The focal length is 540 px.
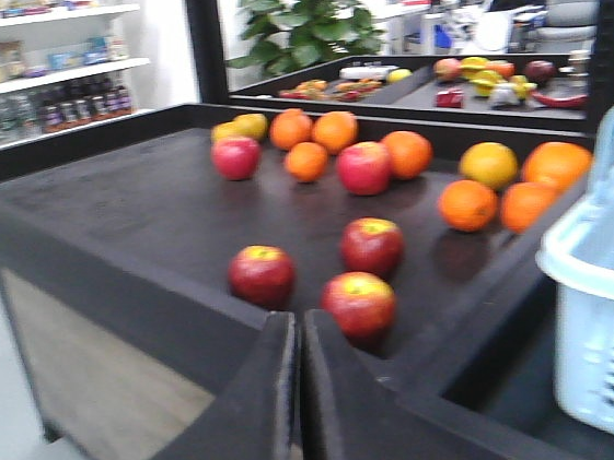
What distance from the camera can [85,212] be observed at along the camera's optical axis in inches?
38.95

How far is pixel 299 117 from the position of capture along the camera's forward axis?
4.028ft

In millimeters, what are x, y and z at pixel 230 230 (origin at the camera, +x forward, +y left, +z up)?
(858, 122, 0)

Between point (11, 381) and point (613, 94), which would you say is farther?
point (11, 381)

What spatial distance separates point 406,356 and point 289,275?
20.4 cm

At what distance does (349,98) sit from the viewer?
1.631 meters

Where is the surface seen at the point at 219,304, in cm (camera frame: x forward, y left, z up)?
(50.4, 8.2, -7.0)

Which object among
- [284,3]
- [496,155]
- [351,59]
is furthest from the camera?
[284,3]

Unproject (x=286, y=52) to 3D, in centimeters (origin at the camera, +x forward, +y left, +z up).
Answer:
(292.3, 11.4, 96.5)

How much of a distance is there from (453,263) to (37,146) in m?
1.038

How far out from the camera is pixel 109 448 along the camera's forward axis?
108.3cm

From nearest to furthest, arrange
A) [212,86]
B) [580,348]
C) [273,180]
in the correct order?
[580,348] < [273,180] < [212,86]

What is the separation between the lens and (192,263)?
0.757 meters

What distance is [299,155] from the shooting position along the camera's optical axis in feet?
3.287

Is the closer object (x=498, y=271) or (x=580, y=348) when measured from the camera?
(x=580, y=348)

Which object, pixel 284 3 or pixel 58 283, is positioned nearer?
pixel 58 283

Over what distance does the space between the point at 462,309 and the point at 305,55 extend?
248.3 cm

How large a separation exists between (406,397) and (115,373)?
0.682m

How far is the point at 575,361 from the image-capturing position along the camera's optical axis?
40.7cm

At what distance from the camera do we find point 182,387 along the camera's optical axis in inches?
29.67

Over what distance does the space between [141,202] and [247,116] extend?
16.59 inches

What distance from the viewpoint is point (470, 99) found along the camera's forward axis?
59.94 inches

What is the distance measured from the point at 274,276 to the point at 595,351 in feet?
1.010
